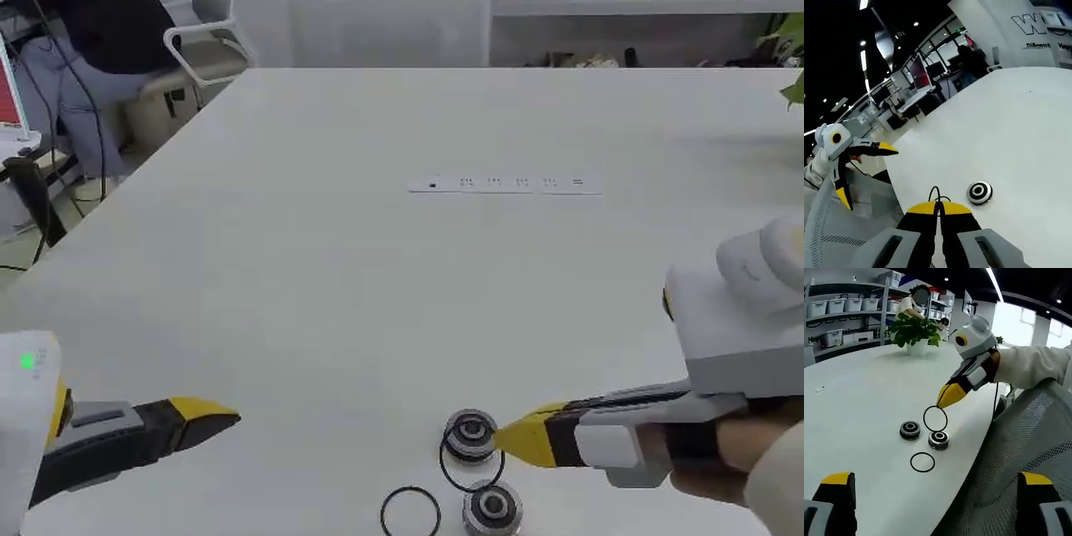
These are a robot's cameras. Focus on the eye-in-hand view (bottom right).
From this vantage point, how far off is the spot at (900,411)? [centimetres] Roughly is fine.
That's 36 centimetres.
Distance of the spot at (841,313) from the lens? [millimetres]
That's 1418 millimetres.
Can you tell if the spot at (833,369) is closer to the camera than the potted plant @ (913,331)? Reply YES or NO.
YES
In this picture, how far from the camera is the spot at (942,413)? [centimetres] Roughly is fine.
38 centimetres.
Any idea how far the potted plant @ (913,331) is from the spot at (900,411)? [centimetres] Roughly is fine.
Estimated: 66 centimetres.
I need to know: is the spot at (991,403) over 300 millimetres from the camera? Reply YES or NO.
YES
